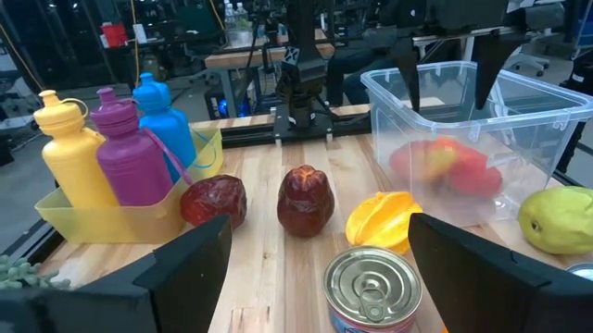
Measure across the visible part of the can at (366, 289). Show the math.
Real size ≈ 8.2 cm
Opposite edges: (323, 289), (421, 289)
Apparent size = 421 − 323 = 98 px
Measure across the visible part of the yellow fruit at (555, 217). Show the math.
Real size ≈ 6.7 cm
Opposite edges: (555, 188), (555, 253)
Apparent size = 253 − 188 = 65 px
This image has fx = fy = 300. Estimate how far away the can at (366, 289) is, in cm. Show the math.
Distance = focal length × real size / apparent size = 300 × 8.2 / 98 = 25.1 cm
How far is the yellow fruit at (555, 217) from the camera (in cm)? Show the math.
Distance = focal length × real size / apparent size = 300 × 6.7 / 65 = 30.9 cm
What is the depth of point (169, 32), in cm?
381.8
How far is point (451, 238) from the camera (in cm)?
8.3
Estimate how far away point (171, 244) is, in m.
0.078
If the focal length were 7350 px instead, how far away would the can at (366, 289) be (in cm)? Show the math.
Distance = focal length × real size / apparent size = 7350 × 8.2 / 98 = 615.0 cm
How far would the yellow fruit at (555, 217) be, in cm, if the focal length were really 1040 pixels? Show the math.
Distance = focal length × real size / apparent size = 1040 × 6.7 / 65 = 107.2 cm
